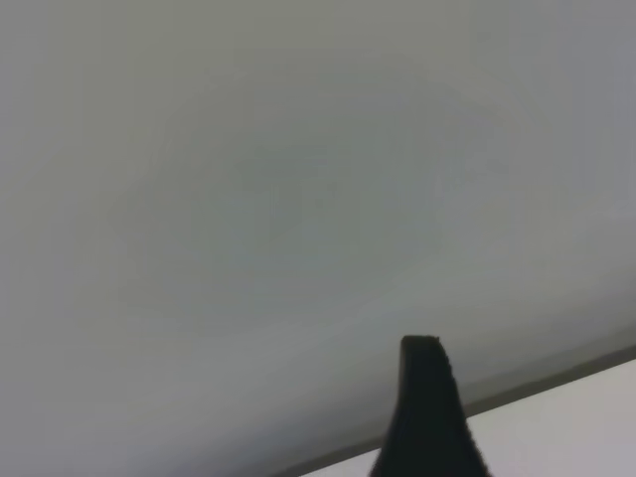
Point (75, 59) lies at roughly 326 millimetres from the camera.
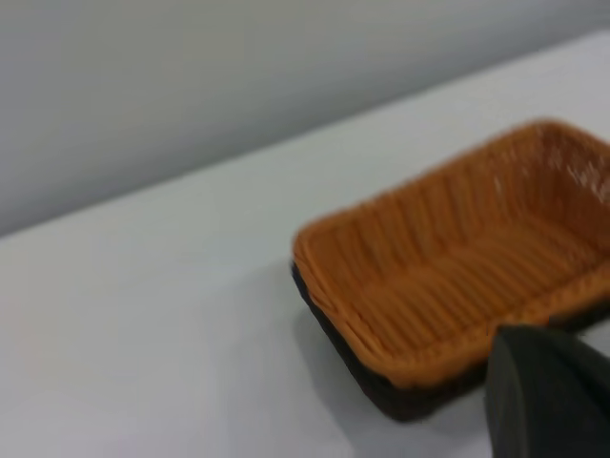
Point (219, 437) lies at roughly 526 millimetres from the camera.
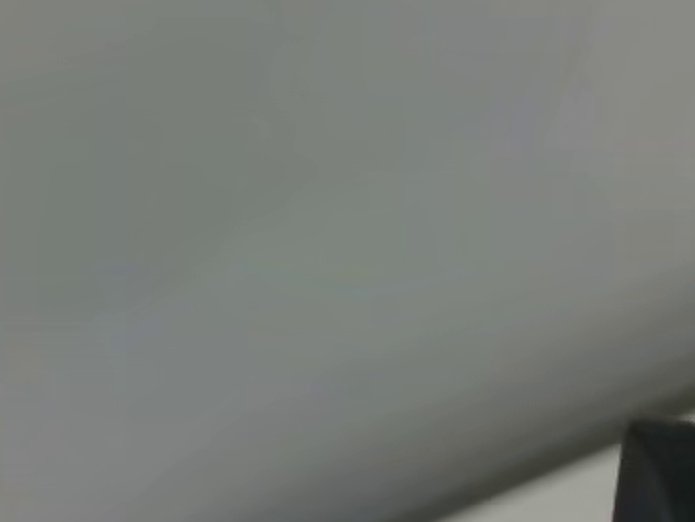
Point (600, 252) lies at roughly 590 millimetres from the camera.
